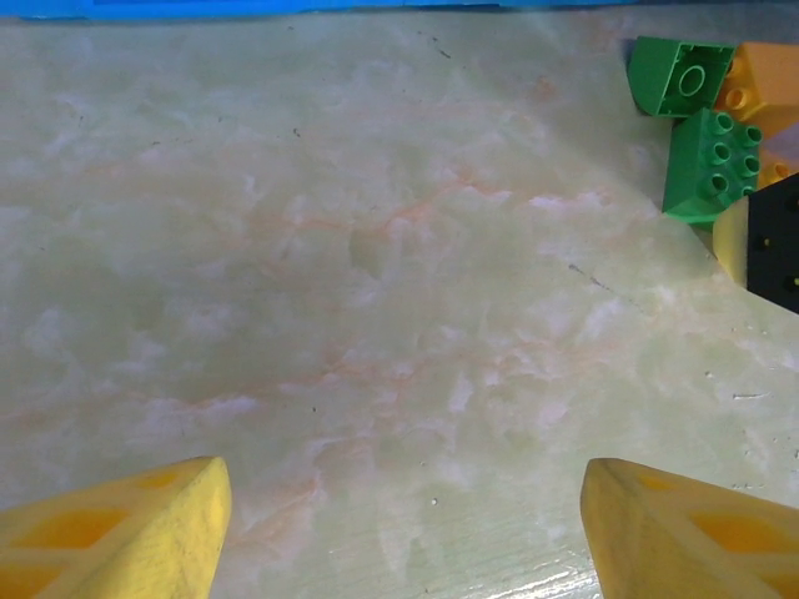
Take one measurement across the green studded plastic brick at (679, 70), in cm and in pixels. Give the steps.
True size: about 3.2 cm
Opposite edges: (675, 116), (683, 42)
Apparent size = sqrt((683 - 675)^2 + (116 - 42)^2) = 74 px
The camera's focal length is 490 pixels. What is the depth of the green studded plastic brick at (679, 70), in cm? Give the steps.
Distance from the camera = focal length * true size / apparent size = 490 * 3.2 / 74 = 21.2 cm
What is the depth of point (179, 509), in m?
0.075
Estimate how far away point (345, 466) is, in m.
0.171
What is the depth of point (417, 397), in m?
0.182
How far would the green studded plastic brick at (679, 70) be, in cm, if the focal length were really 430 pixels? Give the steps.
Distance from the camera = focal length * true size / apparent size = 430 * 3.2 / 74 = 18.6 cm
